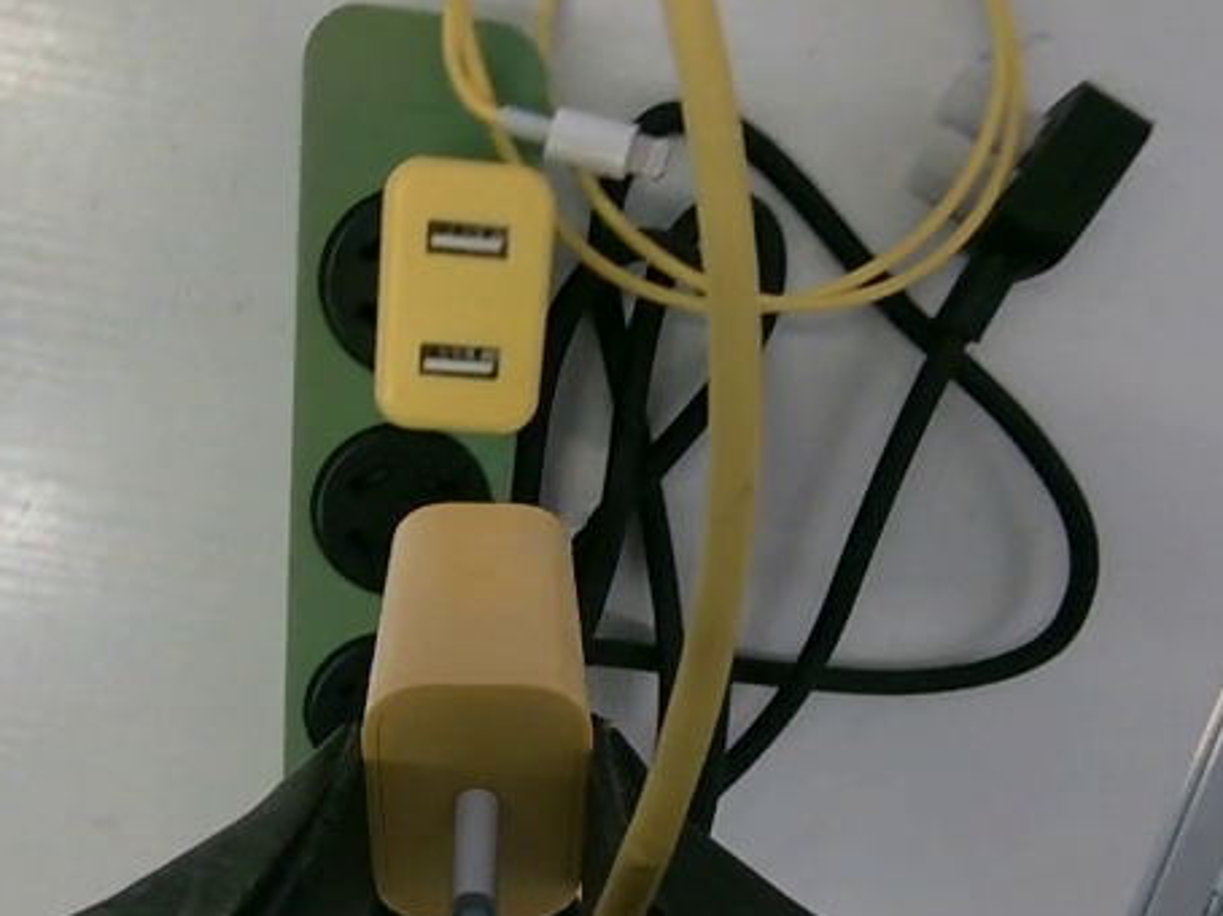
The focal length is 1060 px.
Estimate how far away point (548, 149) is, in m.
0.197
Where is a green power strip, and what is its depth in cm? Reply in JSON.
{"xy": [378, 101], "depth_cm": 19.2}
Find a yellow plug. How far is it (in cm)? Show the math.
Position in the image: (470, 227)
Edge pixels: (456, 428), (471, 162)
Size in the image = √((471 - 456)² + (428 - 162)²) = 266 px
True size ≈ 3.9 cm
Depth = focal length · true size / size in the image = 1060 · 3.9 / 266 = 15.5 cm
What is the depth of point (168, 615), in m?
0.248
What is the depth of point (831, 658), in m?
0.281
